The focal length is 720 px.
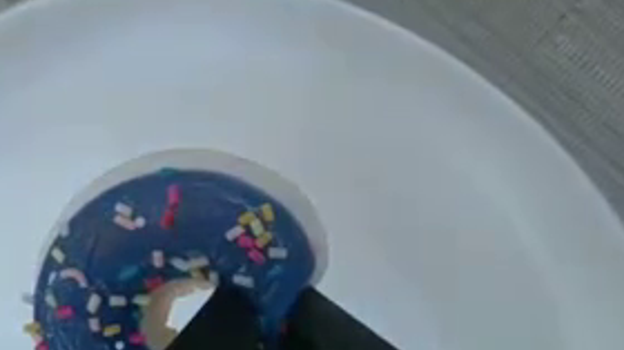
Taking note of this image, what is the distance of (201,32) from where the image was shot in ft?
0.48

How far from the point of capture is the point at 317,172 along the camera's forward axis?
0.15 metres

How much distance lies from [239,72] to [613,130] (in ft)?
0.23

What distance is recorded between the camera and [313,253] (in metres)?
0.10

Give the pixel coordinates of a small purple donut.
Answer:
[163,304]

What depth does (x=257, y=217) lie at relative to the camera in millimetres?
99

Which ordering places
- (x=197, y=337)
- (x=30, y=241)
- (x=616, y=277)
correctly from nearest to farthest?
(x=197, y=337) → (x=616, y=277) → (x=30, y=241)

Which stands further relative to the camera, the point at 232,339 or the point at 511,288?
the point at 511,288

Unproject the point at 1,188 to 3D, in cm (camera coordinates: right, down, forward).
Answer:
(-7.3, 0.3, 16.1)

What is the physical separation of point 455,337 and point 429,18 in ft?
0.20

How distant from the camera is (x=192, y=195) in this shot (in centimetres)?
10.0

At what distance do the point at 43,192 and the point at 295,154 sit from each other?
6.0 cm

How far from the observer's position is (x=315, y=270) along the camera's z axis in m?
0.10

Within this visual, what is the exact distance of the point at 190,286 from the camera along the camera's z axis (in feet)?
0.33

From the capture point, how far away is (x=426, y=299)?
0.14 metres

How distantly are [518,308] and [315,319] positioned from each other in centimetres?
6.3

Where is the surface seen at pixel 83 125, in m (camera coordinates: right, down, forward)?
(-0.051, -0.011, 0.156)

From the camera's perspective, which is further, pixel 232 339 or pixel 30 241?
pixel 30 241
